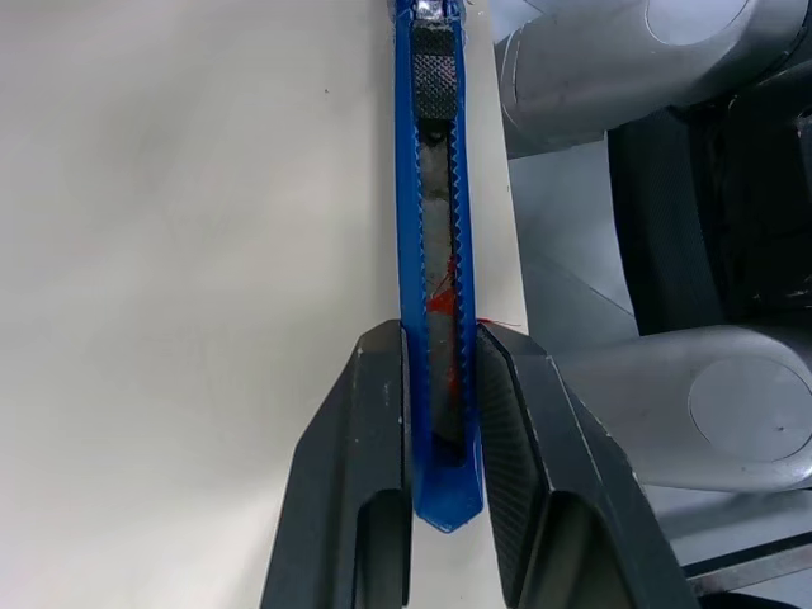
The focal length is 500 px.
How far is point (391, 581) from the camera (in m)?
0.065
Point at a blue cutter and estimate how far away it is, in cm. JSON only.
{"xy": [434, 254], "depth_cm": 9.8}
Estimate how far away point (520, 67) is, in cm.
34.8
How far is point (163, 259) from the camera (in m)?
0.106
